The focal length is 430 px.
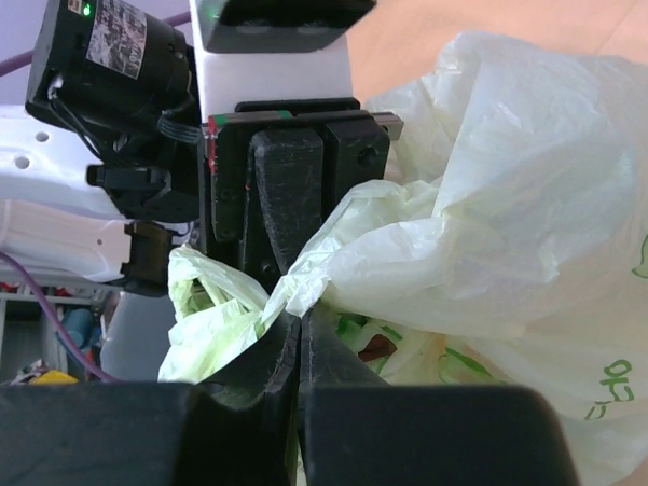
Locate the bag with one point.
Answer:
(491, 206)

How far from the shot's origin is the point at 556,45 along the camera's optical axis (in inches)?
10.92

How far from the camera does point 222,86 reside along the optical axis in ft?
0.470

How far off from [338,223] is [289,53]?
6.1cm

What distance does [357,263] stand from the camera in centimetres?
12.9

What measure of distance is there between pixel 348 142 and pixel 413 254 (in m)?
0.045

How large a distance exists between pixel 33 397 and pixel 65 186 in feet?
0.861

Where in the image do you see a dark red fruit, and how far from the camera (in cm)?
(377, 351), 15.3 cm

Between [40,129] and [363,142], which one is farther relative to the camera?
[40,129]

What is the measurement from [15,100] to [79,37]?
1.840 ft

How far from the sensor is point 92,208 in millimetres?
276

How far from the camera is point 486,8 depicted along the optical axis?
322 millimetres

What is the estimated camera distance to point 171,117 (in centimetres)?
19.9

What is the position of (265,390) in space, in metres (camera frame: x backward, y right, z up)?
(-0.072, -0.010, -0.025)

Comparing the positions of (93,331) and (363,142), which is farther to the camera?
(93,331)

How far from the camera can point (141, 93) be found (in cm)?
18.9

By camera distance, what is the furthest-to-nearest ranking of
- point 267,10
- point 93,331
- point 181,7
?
point 93,331 > point 181,7 > point 267,10

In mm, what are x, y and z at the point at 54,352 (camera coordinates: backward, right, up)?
(-2212, -1429, -583)

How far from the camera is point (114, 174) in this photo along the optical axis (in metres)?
0.246
